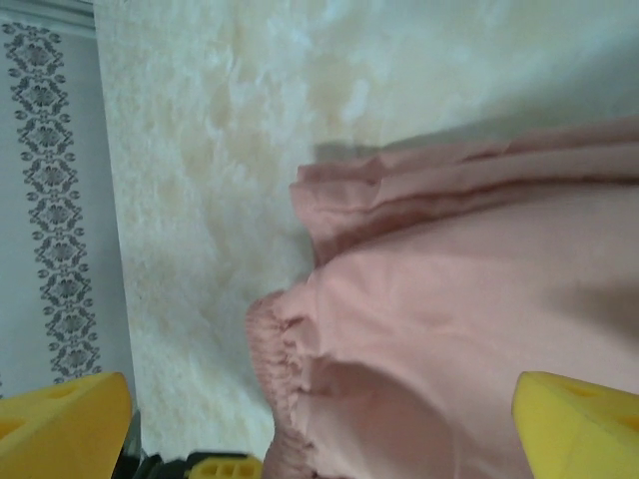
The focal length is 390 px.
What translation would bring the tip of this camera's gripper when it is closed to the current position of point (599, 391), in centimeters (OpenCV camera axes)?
(5.6, -0.5, -1.4)

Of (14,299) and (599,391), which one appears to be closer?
(599,391)

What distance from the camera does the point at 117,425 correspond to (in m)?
0.088

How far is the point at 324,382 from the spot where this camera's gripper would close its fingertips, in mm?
114

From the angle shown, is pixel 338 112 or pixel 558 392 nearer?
pixel 558 392

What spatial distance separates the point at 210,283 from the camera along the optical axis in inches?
15.16

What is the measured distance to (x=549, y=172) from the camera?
13.1 centimetres

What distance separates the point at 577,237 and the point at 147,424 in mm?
682

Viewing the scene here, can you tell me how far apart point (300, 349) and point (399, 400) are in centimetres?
5.7

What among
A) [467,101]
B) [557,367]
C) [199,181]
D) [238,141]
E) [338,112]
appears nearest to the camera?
[557,367]

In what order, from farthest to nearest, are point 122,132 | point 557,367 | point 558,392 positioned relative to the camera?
point 122,132 > point 557,367 > point 558,392

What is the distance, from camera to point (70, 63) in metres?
0.606

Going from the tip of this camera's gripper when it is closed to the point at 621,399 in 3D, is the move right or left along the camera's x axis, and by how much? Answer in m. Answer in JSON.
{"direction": "right", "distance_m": 0.058}

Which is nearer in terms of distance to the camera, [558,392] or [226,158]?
[558,392]

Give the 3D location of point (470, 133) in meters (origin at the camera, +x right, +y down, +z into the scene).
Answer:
(0.067, -0.049, 0.172)

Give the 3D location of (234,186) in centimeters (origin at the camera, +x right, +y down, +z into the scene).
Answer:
(-7.1, -4.8, 32.8)

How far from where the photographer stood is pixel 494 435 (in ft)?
0.508

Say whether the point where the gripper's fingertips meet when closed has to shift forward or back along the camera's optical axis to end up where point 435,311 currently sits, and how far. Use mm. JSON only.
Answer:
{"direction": "forward", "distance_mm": 61}

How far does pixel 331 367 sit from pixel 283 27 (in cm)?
21.5

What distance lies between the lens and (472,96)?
0.169m

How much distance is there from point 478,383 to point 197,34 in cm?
34.9

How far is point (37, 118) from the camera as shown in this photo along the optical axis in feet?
1.919

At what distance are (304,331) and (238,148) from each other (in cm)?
17.5

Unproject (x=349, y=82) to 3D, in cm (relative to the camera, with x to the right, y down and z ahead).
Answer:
(1.7, -9.1, 22.0)

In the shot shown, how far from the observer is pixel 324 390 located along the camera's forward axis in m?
0.200

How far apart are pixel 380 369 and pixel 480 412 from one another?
47mm

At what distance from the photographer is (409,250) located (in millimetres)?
150
